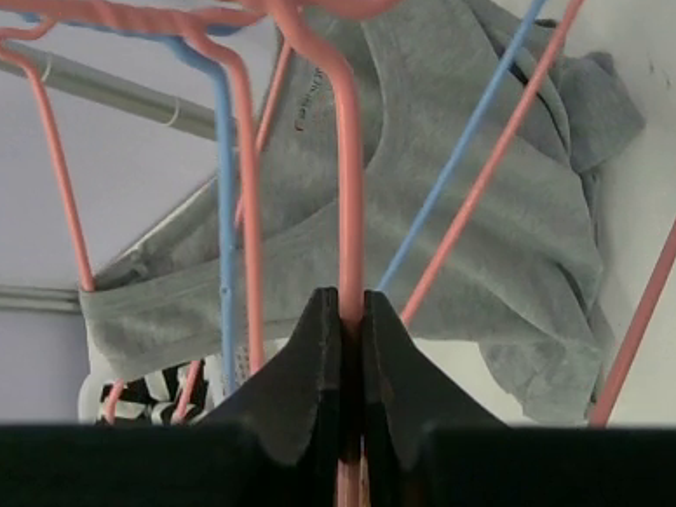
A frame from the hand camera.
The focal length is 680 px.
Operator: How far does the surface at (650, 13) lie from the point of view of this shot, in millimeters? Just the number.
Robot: 524
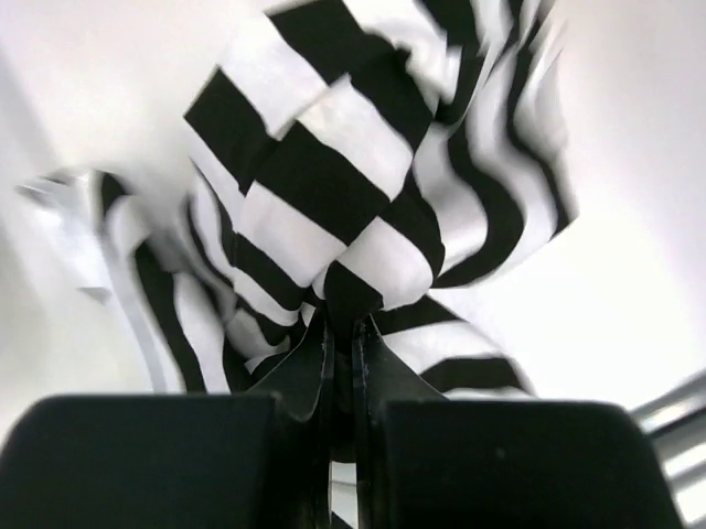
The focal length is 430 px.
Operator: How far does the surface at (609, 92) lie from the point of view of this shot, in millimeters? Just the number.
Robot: 267
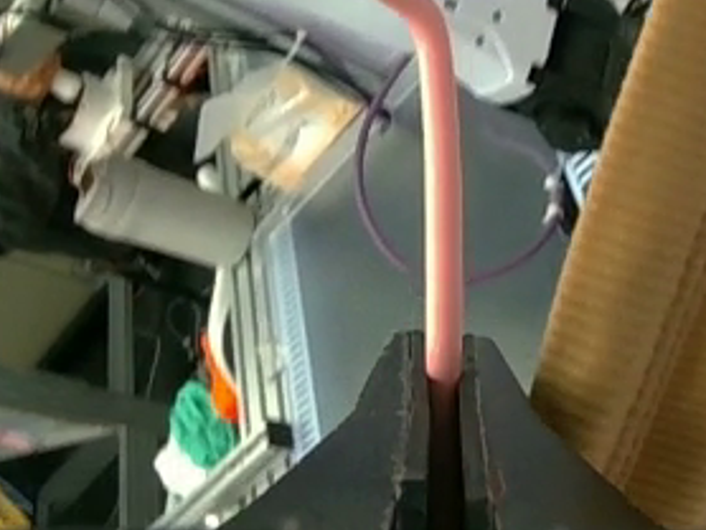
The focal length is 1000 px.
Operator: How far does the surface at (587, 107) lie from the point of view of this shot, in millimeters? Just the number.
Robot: 596
